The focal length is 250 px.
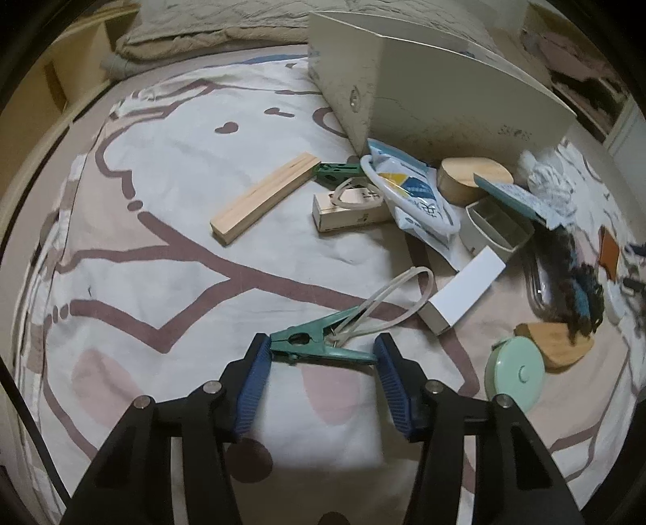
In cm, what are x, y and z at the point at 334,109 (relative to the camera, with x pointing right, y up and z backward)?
(1.5, 18.4, -22.8)

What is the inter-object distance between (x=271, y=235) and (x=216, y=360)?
8.3cm

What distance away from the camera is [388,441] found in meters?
0.099

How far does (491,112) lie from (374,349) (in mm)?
228

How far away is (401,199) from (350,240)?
0.043 meters

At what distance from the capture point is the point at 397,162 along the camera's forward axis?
0.491ft

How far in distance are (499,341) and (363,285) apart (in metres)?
0.096

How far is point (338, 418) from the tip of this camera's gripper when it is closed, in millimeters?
43

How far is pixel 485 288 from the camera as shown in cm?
11.9

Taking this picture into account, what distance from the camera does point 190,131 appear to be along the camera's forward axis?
202 mm

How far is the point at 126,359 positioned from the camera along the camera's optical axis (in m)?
0.101

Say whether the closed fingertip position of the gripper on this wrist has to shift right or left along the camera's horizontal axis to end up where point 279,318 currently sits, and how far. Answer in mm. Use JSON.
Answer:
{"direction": "left", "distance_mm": 21}

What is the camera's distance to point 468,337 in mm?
125

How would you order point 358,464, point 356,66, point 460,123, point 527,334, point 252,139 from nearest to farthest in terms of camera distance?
point 358,464, point 527,334, point 356,66, point 460,123, point 252,139

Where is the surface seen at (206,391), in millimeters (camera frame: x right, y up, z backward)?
(-38, -38, -70)

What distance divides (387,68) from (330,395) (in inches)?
7.80

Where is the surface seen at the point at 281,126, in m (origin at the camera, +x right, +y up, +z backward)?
(-0.040, 0.152, -0.214)

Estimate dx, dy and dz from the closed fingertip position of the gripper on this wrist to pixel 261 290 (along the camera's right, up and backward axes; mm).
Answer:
(-33, 28, -4)

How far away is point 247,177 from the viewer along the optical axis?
0.574 ft

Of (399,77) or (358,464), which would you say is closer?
(358,464)

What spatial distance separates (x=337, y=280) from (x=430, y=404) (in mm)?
87

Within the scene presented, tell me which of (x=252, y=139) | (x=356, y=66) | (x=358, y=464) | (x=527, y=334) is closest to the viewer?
(x=358, y=464)

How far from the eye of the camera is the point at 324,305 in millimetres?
132

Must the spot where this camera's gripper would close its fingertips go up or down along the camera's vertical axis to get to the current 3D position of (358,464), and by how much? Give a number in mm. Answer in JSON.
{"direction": "down", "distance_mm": 54}

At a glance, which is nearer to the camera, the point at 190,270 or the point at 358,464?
the point at 358,464

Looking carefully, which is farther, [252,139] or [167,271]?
[252,139]

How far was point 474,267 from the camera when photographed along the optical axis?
125 millimetres
